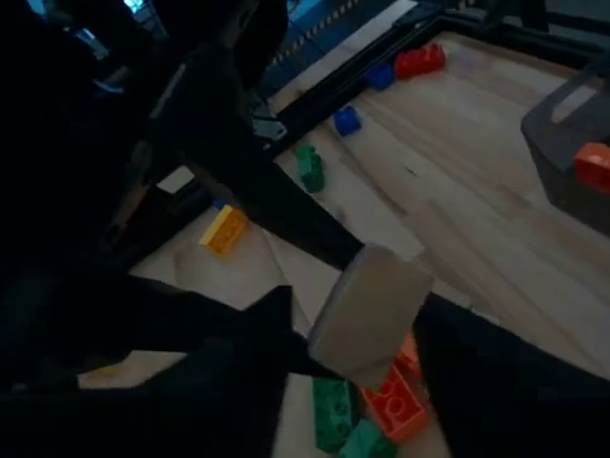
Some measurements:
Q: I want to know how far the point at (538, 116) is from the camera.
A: Roughly 32 cm from the viewpoint.
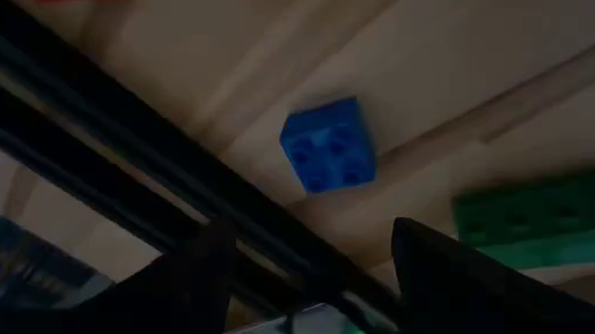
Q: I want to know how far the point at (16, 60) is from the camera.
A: Roughly 15 cm from the viewpoint.
